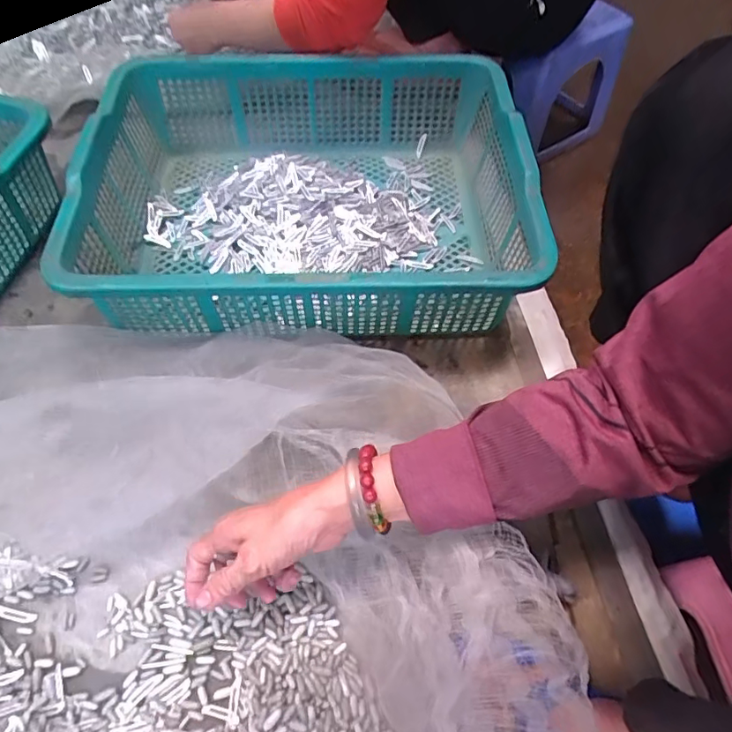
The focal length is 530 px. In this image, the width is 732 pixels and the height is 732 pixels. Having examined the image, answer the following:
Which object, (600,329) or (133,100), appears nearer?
(600,329)

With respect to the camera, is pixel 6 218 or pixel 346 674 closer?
pixel 346 674

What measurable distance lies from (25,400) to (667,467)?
0.53 metres

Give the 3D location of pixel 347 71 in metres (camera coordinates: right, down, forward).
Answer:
(-0.024, -0.371, 0.664)

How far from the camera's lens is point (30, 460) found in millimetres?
457

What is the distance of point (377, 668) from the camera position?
414 millimetres

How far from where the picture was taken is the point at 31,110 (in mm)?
578

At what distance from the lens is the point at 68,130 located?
2.527ft

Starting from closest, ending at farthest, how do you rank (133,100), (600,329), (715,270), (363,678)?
(715,270) → (363,678) → (600,329) → (133,100)

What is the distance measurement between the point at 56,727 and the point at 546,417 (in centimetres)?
42.0

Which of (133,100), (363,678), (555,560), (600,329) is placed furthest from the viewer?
(133,100)

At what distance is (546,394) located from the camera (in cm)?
34.1

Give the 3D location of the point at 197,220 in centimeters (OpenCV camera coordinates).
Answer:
(-21.1, -18.4, 66.3)

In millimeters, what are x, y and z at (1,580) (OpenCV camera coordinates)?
(-302, 178, 436)

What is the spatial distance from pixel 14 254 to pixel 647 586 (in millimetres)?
739

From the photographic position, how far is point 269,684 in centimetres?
40.6

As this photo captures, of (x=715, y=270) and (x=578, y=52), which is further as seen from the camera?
(x=578, y=52)

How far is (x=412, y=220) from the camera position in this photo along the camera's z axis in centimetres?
66.9

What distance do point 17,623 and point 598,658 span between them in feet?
1.56

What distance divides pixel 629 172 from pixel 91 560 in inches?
19.61

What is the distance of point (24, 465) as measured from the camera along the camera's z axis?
45.6 cm

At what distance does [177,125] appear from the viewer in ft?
2.33

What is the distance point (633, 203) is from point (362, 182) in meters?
0.43
